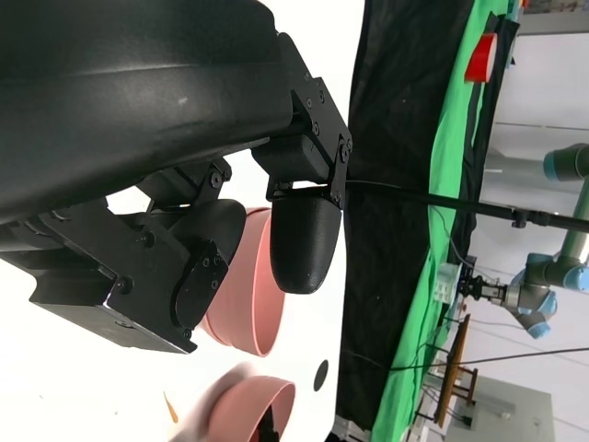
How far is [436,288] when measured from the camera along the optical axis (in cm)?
104.2

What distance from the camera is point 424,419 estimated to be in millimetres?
1394

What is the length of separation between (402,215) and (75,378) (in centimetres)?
77.5

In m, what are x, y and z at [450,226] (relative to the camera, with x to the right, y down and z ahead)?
(0.439, 0.017, 1.058)

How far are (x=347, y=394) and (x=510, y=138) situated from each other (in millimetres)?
1848

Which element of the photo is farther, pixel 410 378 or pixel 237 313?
pixel 410 378

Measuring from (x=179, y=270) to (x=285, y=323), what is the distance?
1.417 ft

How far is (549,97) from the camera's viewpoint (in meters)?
2.023

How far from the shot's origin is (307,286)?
12.9 centimetres

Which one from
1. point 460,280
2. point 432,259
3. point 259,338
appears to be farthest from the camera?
point 460,280

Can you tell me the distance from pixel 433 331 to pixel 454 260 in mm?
246

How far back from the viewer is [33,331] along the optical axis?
215 millimetres

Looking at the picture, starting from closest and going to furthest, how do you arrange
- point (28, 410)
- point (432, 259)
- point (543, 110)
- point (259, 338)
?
point (28, 410)
point (259, 338)
point (432, 259)
point (543, 110)

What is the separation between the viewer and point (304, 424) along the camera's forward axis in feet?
2.112

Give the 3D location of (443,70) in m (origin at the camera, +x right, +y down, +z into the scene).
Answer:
(0.299, -0.313, 0.753)

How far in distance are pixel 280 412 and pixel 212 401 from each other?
85 mm

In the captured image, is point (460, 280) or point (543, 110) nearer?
point (460, 280)

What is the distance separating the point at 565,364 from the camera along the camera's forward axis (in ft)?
6.405

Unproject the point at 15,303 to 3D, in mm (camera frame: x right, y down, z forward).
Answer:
(-159, 46, 203)

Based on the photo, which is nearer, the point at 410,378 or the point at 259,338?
the point at 259,338

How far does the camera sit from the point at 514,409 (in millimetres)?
1639

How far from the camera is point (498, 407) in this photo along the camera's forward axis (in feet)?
5.395

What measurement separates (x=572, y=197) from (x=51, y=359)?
2531mm
